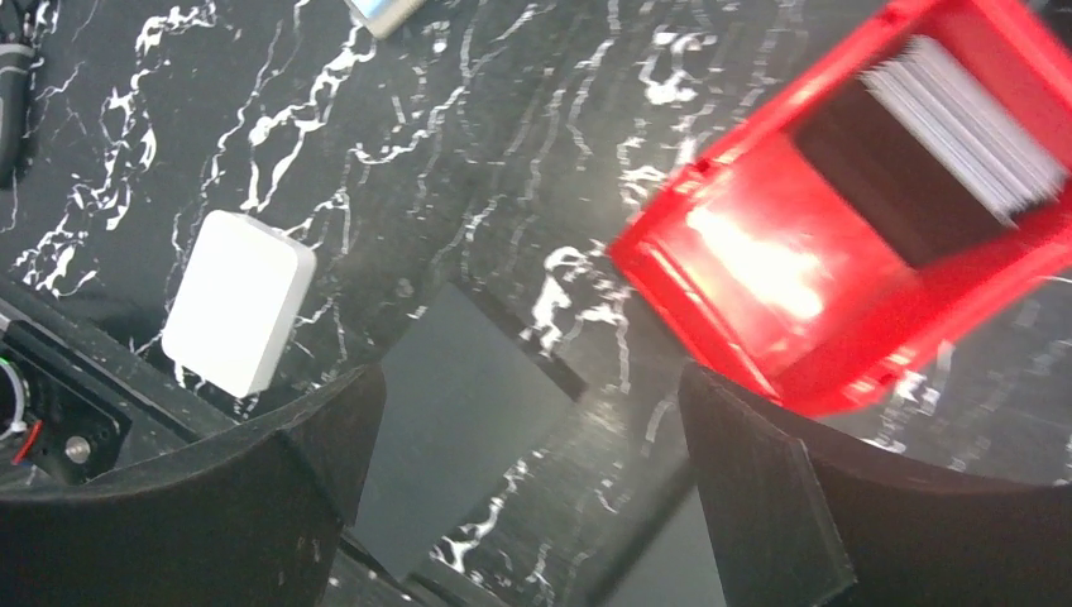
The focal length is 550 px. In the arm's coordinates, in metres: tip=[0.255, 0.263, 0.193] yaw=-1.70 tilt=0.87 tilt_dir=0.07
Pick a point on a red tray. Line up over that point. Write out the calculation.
Red tray: pixel (794, 304)
Going straight down, the gripper lands at: (596, 334)
Error right in the picture ≈ 0.109 m
Error up in the picture ≈ 0.018 m
Picture right, in the arm's axes = (cos(yaw), sin(yaw)) = (cos(-1.70), sin(-1.70)) = (-0.129, -0.992)
Picture up, in the arm's axes = (-sin(yaw), cos(yaw)) = (0.992, -0.129)
Move = error right · picture right + error up · picture up = 0.109 · (-0.129, -0.992) + 0.018 · (0.992, -0.129) = (0.004, -0.110) m
Goal = tip + move = (0.255, 0.263) + (0.004, -0.110) = (0.259, 0.153) m
Distance to move = √(0.004² + (-0.110)²) = 0.110 m
Already lined up (within 0.02 m)? 0.110 ≥ 0.02, so no
